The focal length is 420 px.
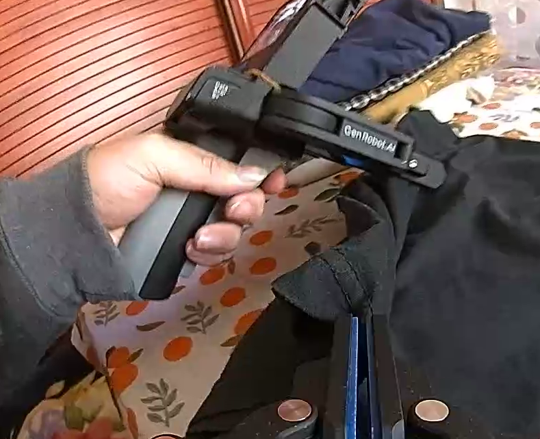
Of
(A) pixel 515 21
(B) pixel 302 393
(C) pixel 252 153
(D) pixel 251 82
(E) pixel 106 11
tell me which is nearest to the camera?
(B) pixel 302 393

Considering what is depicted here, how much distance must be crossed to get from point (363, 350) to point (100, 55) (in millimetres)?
779

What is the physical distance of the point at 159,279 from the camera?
173 millimetres

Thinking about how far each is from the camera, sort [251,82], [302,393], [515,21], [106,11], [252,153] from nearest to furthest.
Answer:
[302,393] → [251,82] → [252,153] → [106,11] → [515,21]

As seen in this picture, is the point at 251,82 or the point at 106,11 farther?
the point at 106,11

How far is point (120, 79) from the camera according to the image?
751mm

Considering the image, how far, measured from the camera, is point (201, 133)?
0.174 meters

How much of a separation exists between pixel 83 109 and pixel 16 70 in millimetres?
156

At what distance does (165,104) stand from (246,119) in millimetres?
718

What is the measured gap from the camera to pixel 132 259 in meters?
0.167

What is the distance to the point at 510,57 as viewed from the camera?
183.6 centimetres

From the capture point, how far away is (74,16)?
0.660m

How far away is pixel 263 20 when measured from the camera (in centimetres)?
84.4

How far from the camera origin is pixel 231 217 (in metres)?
0.181

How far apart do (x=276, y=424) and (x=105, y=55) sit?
0.794 metres

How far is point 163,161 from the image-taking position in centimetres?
16.2

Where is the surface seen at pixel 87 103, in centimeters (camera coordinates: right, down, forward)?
(-34.7, -20.8, 72.4)

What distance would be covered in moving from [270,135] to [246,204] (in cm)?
3.1

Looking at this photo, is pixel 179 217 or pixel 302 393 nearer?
pixel 302 393

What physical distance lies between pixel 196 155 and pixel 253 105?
0.032 m

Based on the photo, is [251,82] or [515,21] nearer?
[251,82]

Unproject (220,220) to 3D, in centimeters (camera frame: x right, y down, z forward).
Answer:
(-2.2, 0.0, 18.6)

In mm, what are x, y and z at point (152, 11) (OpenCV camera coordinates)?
(-247, -395, 747)
